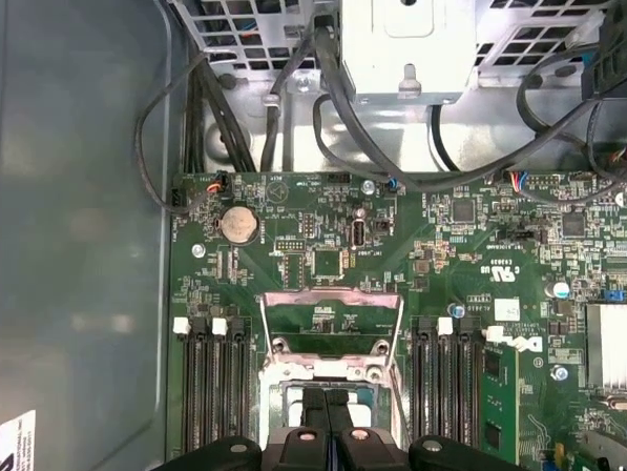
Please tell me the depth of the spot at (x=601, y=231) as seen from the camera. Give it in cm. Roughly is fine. Somewhere near 22 cm.
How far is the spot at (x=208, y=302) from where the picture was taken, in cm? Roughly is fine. It's roughly 23 cm from the lens.
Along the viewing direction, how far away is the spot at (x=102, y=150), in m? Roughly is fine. About 0.17 m from the camera.
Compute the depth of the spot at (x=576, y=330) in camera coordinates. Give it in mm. Roughly 220 mm from the viewpoint.
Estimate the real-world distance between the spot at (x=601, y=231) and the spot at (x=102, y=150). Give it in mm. Best guess: 249 mm.
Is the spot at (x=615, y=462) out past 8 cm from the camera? yes
